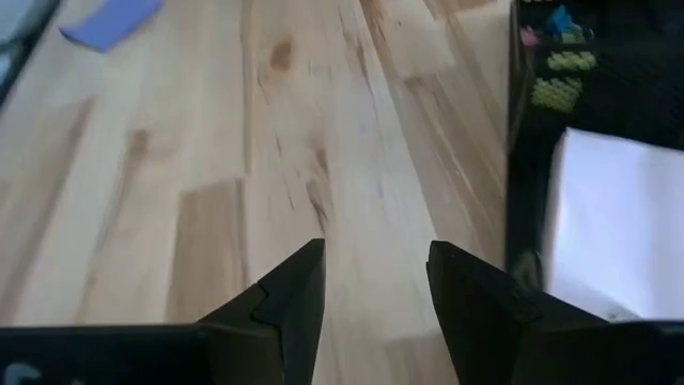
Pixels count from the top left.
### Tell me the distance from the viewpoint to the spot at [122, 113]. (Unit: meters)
0.256

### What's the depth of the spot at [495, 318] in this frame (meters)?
0.067

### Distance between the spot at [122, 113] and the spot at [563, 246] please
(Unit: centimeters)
28.7

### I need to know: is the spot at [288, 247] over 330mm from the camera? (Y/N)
N.

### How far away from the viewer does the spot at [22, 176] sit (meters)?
0.242

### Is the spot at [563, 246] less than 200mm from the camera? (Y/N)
Y.

